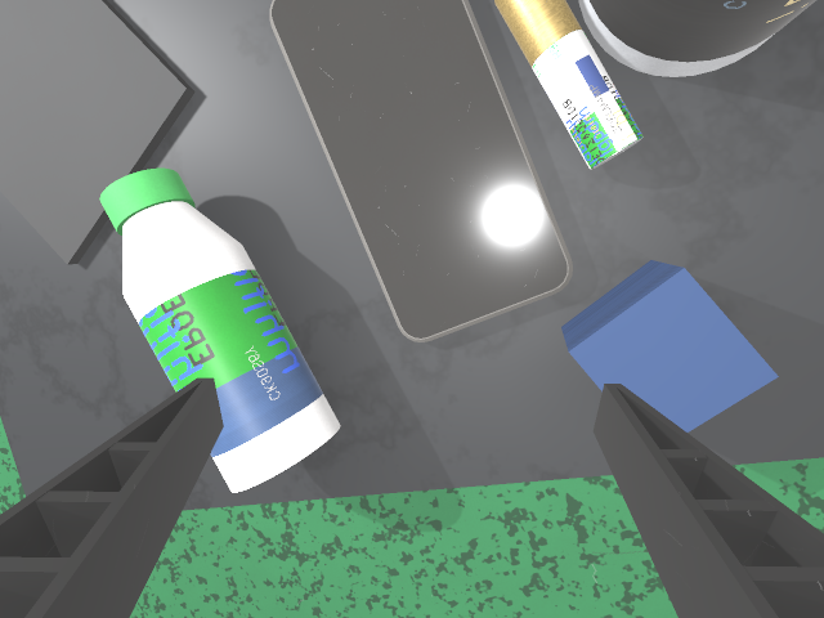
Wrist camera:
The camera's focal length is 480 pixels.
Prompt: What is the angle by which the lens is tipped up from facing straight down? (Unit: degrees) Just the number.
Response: 17

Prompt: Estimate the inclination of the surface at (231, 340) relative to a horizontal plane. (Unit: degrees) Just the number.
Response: 42

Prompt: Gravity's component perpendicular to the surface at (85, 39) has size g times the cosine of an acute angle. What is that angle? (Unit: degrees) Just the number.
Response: 0

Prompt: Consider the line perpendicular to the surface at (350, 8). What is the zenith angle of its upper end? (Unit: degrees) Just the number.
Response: 0

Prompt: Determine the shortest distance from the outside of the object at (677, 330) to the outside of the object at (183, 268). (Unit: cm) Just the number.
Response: 9.2

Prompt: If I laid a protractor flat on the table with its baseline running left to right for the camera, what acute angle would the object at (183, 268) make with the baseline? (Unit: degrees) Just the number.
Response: 61

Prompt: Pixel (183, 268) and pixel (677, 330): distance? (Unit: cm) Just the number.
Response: 15.9

